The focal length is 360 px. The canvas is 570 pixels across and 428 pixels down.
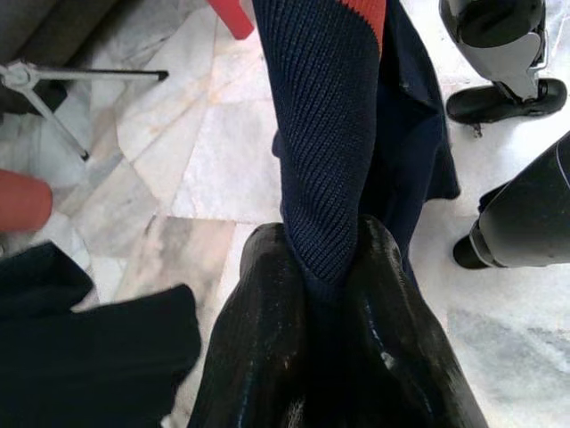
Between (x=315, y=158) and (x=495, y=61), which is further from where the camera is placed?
(x=495, y=61)

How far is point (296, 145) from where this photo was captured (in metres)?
0.06

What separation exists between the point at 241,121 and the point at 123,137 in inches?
16.41

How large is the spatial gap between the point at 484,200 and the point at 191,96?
2.786 feet

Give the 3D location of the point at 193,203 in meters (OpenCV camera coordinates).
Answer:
(-0.252, -0.022, 0.966)

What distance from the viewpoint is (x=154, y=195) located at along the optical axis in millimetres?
1023

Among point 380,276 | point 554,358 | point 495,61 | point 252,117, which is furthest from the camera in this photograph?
point 252,117

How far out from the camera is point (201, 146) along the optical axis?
0.97 meters

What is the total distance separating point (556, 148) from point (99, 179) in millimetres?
1176

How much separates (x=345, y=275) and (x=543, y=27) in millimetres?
485

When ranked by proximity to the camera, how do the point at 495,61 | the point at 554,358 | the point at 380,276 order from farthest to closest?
the point at 554,358 > the point at 495,61 > the point at 380,276

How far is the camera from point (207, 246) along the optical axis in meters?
0.93

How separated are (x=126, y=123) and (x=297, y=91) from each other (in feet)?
3.87

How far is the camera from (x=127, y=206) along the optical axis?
1061 millimetres

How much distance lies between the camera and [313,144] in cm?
6.3

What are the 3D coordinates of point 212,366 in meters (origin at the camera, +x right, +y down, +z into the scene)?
(-0.012, 0.025, 0.058)

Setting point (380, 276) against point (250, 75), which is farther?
point (250, 75)

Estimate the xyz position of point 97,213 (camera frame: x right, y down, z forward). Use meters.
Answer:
(-0.586, 0.006, 1.108)

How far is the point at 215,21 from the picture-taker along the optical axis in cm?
100.7

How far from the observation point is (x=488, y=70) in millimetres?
448

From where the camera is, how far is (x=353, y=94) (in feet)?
0.20

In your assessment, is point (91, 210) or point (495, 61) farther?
point (91, 210)

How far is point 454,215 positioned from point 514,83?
0.816 ft
